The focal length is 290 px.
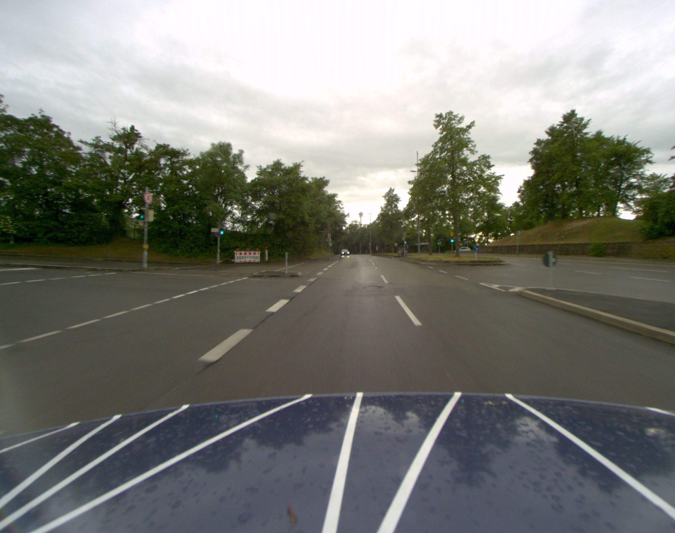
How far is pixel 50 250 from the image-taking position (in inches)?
910

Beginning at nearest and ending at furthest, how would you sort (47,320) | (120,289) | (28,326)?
(28,326) < (47,320) < (120,289)

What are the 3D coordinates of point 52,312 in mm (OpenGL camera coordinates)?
(-6296, -997, -7097)

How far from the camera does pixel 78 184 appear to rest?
2154 centimetres

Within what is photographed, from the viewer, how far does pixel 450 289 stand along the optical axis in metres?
9.39

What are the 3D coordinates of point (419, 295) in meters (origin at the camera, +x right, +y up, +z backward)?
(2.51, -0.86, -8.66)

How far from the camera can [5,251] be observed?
72.9ft

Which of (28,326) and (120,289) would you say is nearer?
(28,326)

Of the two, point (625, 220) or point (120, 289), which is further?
point (625, 220)

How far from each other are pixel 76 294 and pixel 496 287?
12.7 meters

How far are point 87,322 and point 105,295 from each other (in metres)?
3.04

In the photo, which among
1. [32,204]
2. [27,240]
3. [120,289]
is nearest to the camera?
[120,289]

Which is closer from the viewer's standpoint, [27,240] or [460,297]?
[460,297]

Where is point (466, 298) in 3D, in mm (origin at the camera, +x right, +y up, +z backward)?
(3655, -874, -7922)

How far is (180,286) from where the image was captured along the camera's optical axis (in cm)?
1118

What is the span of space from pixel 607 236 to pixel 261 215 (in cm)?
3162

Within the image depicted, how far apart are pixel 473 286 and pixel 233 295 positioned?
8075mm

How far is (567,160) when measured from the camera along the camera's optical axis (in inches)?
1315

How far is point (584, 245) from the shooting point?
25293 mm

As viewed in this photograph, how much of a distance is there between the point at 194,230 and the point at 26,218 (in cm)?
1158

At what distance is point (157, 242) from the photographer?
2556 cm

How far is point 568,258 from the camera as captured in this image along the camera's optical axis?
828 inches

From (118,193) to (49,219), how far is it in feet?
19.5
